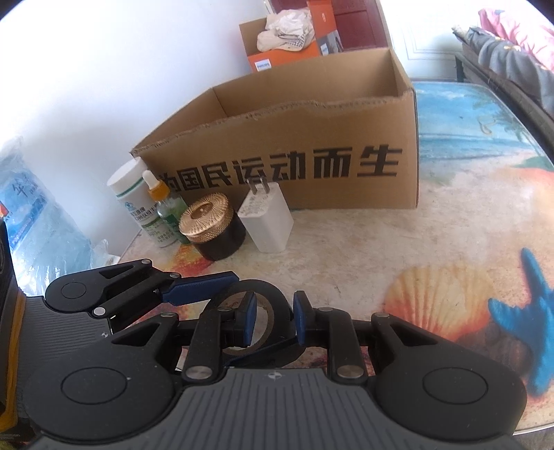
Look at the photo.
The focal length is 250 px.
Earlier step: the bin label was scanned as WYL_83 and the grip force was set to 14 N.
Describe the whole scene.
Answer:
A black gripper reaches in over a tabletop with a colorful, speckled, painted-looking surface. A row of small items stands in front of a large open cardboard box with dark printed lettering. Another box with orange sides and some fabric are visible in the background.
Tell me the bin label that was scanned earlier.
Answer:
The bin label scanned earlier was WYL_83.
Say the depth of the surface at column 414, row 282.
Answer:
16.3 centimetres
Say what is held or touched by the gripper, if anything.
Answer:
A black, round, ring-like object
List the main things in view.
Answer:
Black gripper, black round object, white plug adapter, round-topped dark container, small green bottle, white cylindrical container, cardboard boxes, patterned tabletop, fabric
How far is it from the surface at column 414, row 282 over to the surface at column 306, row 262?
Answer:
8.8 centimetres
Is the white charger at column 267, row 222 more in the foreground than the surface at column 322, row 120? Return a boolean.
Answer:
False
